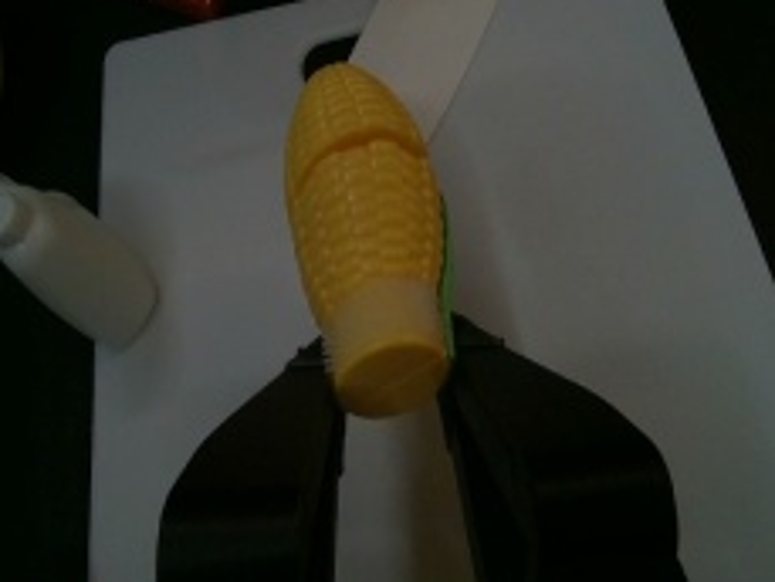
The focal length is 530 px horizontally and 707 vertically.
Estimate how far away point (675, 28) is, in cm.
24.9
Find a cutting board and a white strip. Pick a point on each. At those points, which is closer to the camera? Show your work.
Cutting board: pixel (637, 194), depth ~ 22.2 cm
White strip: pixel (445, 5), depth ~ 25.7 cm
Depths: 22.2 < 25.7
Answer: cutting board
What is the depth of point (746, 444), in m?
0.191
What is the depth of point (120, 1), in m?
0.278
